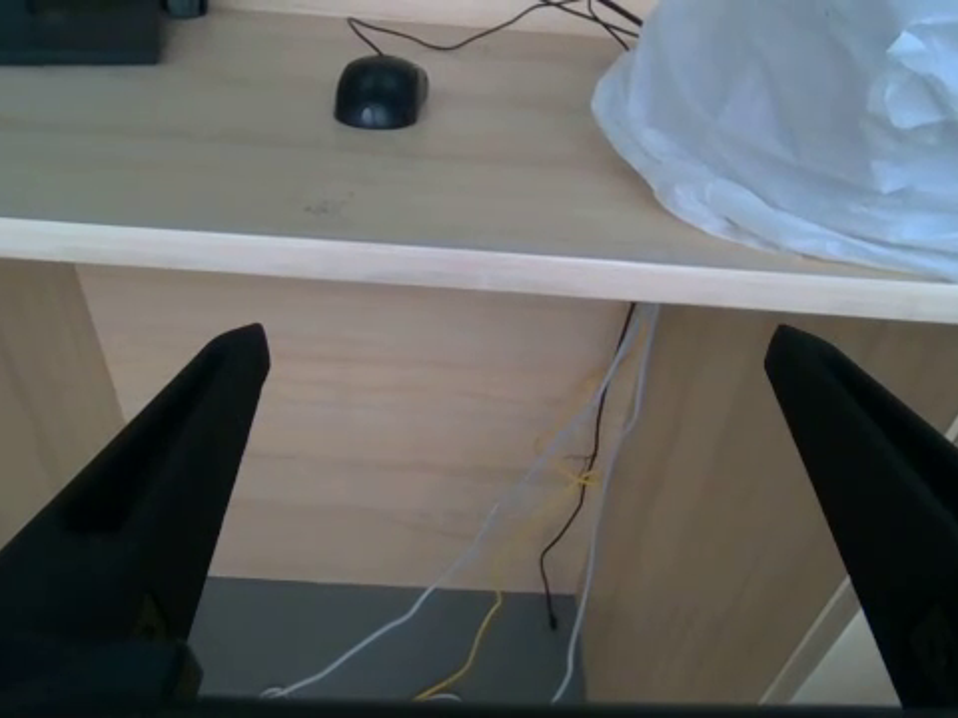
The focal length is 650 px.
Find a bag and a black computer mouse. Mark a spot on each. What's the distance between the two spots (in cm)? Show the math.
Bag: at (867, 132), depth ≈ 22.7 cm
Black computer mouse: at (384, 80), depth ≈ 37.6 cm
Offset in the image plane ≈ 20.9 cm
Depth offset = 37.6 − 22.7 = 14.9 cm
Straight-line distance = √(offset in the image plane² + depth offset²) = √(20.9² + 14.9²) = 25.7 cm
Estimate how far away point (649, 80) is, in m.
0.333
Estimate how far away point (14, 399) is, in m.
0.701
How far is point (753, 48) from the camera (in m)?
0.256
